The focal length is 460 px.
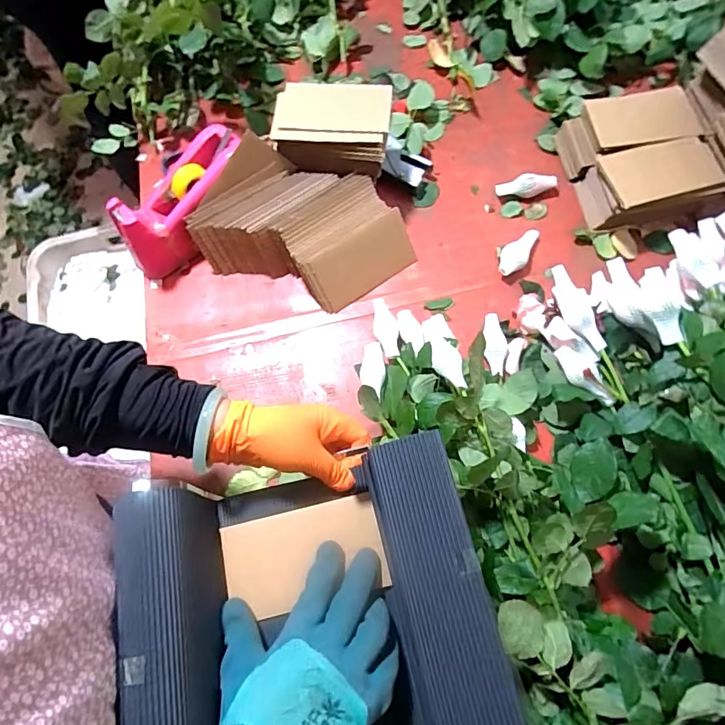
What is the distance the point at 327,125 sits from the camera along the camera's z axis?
569 millimetres

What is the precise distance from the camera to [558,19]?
67.7 cm

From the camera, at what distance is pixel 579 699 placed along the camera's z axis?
0.380 meters

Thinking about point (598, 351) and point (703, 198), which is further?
point (703, 198)

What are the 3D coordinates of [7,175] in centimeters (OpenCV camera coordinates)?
(-125.3, -66.0, 162.7)

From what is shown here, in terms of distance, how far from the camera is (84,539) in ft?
1.005

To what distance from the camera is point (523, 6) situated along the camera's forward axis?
2.229 ft

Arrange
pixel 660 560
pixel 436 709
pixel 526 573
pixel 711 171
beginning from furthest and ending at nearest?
1. pixel 711 171
2. pixel 660 560
3. pixel 526 573
4. pixel 436 709

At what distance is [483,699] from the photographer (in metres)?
0.299

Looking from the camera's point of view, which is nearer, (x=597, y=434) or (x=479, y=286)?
(x=597, y=434)

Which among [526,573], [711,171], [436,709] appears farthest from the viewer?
[711,171]

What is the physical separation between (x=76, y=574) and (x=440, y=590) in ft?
0.772

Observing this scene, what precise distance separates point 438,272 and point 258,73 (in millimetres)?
458

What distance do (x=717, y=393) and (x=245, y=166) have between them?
0.583 meters

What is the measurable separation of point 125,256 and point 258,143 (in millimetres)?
725

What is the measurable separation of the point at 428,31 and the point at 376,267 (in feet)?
1.561

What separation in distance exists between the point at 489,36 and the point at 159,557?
84.7 cm

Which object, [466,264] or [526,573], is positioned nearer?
[526,573]

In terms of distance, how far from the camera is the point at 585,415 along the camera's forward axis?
516 mm

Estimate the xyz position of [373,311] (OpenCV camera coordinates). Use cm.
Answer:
(1.4, -6.7, 60.3)

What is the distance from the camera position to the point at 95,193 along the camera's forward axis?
1.581 m

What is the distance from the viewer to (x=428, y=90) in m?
0.701

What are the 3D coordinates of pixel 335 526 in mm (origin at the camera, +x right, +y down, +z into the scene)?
(-24, 146, 410)
